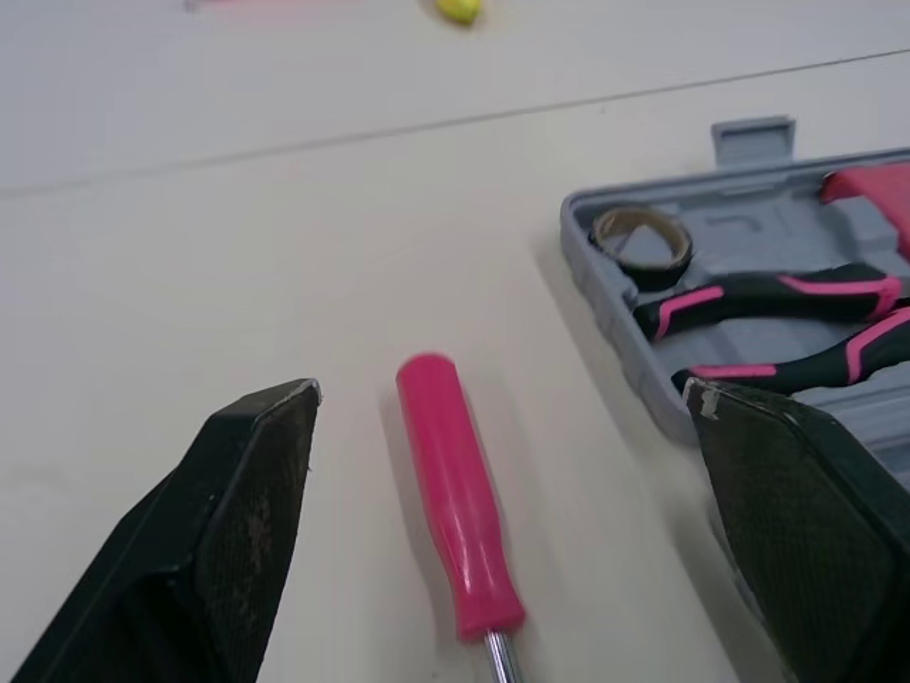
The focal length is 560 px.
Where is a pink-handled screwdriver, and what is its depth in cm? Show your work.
Position in the image: (455, 498)
Endpoints: (430, 529), (498, 510)
Size in the image = sqrt((498 - 430)^2 + (529 - 510)^2) = 71 px
True size ≈ 2.0 cm
Depth = focal length * true size / size in the image = 560 * 2.0 / 71 = 15.8 cm
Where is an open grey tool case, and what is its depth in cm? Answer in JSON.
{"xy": [606, 306], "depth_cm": 20.6}
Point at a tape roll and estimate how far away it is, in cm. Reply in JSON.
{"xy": [640, 239], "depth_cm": 23.3}
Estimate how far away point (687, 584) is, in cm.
15.4
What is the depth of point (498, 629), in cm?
14.2
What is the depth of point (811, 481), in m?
0.07
